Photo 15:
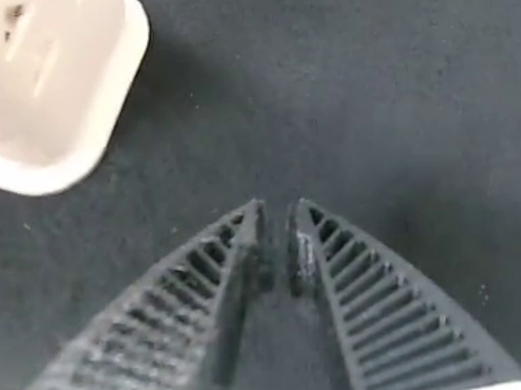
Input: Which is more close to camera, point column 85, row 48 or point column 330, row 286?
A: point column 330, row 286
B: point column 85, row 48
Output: A
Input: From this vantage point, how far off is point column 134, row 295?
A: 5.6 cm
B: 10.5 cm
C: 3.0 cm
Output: B
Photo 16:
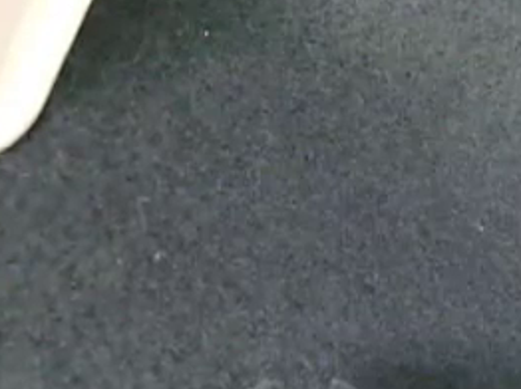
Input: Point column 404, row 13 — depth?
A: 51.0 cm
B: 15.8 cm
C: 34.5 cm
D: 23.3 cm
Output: B
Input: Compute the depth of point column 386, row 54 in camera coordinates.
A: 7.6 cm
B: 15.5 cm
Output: B
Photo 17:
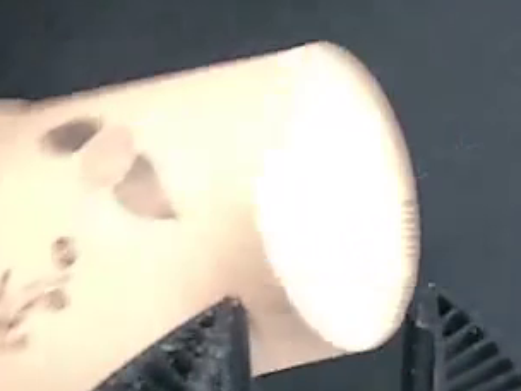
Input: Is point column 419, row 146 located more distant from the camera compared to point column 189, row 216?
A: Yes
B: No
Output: A
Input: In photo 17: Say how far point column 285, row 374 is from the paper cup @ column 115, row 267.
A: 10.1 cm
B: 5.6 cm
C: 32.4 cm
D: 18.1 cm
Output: A
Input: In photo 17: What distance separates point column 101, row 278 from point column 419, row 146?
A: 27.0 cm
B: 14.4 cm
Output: B
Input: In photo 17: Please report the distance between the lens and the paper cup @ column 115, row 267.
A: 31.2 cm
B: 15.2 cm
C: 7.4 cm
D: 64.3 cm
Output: B
